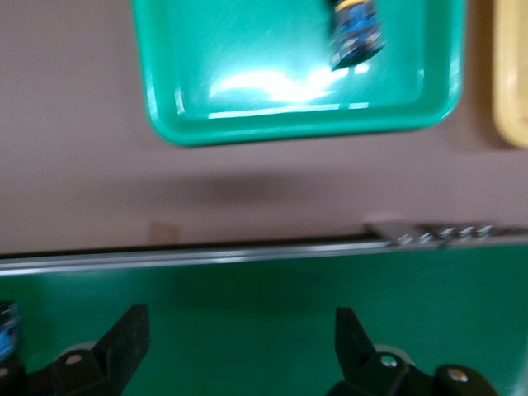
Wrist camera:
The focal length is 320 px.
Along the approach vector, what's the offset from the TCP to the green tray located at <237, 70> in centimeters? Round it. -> 13 cm
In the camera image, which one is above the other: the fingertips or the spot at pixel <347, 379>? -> the fingertips
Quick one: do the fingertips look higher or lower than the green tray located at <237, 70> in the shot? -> lower
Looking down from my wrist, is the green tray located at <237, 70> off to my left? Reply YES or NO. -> YES
